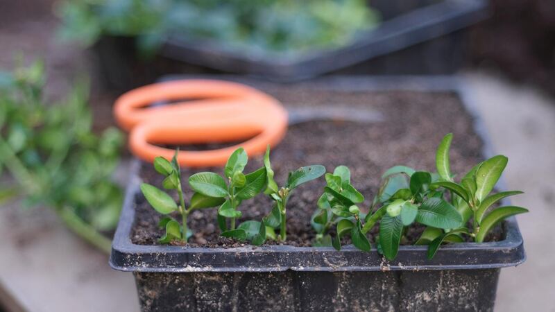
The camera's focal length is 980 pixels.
Depth-wise, which is further back, the scissor blade or the small green leaf at x=497, y=219?
[a] the small green leaf [b] the scissor blade
b
The blurred pruning shears or point x=408, y=32: which one is nearer the camera?
[a] point x=408, y=32 [b] the blurred pruning shears
b
Estimate the extra distance from the camera to point x=82, y=174 compared with the green stem at x=182, y=211.
[a] 0.347 meters [b] 1.444 meters [c] 0.708 meters [d] 0.170 meters
d
In this picture, how far from the camera is point x=307, y=235?
[a] 0.276 meters [b] 0.148 meters [c] 0.515 meters
c
how far is it the scissor blade at x=333, y=114 to the blurred pruning shears at x=207, y=119
[a] 0.055 meters [b] 0.088 meters
b
Camera distance of point x=476, y=206?
[a] 0.115 meters [b] 0.478 meters [c] 0.057 meters [d] 0.235 meters
b
How far does the small green leaf at x=497, y=219 sit from the green stem at x=182, y=211?
[a] 0.157 meters [b] 0.040 meters [c] 0.080 meters
a
